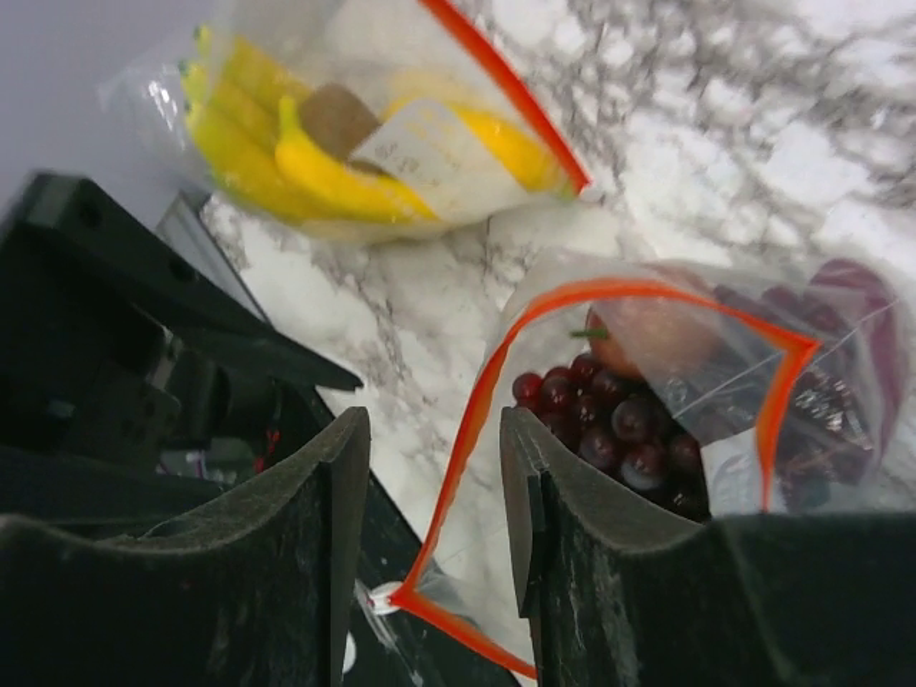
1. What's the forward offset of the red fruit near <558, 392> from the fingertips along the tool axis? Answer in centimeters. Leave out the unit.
9
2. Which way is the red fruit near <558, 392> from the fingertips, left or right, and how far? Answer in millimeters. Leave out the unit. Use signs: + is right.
59
